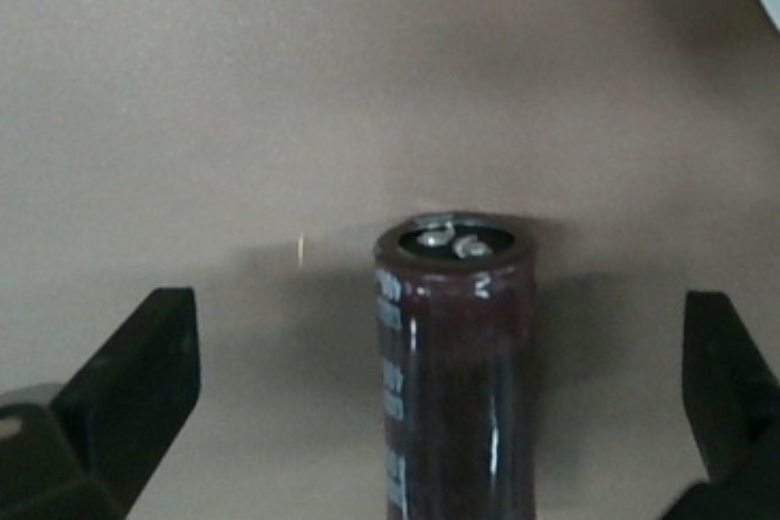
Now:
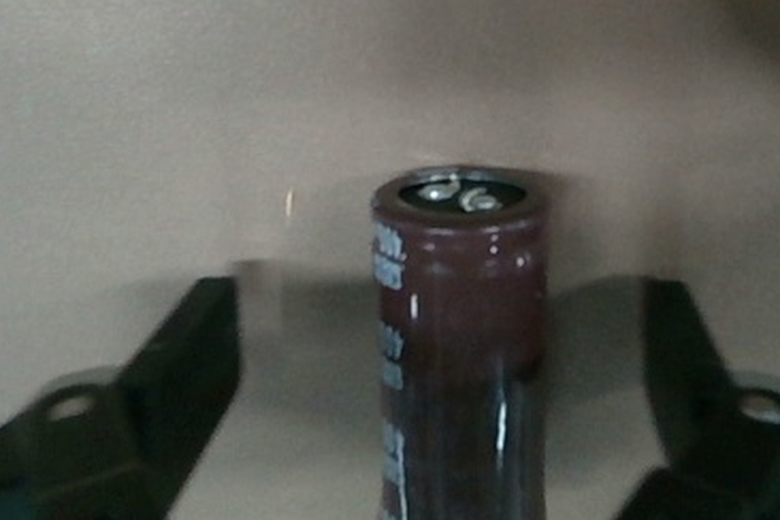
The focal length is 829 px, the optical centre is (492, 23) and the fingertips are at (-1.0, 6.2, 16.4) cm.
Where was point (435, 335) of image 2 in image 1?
[432, 372]
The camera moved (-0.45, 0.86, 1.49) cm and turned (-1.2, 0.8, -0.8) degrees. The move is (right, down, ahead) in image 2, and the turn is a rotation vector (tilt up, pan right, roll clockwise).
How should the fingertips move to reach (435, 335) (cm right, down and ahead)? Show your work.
Same point in image 1: (432, 372)
Lens distortion: small
Corrected for the turn = (432, 372) rotated by (1.2, -0.8, 0.8) degrees = (416, 351)
Disparity in x = 416 - 435 = -19 px
Pixels from centre = 416 - 492 = -76 px
Depth = (focal length · move right - pixels from centre · move ahead) / disparity = (829 · (-0.45) - (-76) · 1.49) / (-19) = (-373.05 - (-113.24)) / (-19) = -259.81 / (-19) = 13.7 cm
Right of the camera = (x - centre x) · depth / focal length = (435 - 492) · 13.7 / 829 = -0.9 cm
Down from the camera = (y - centre y) · depth / focal length = (335 - 23) · 13.7 / 829 = 5.2 cm
From the fingertips = (right, down, depth) - fingertips = (-0.9, 5.2, 13.7) - (-1.0, 6.2, 16.4) = (0.1, -1.0, -2.7) cm
Between the fingers? maybe
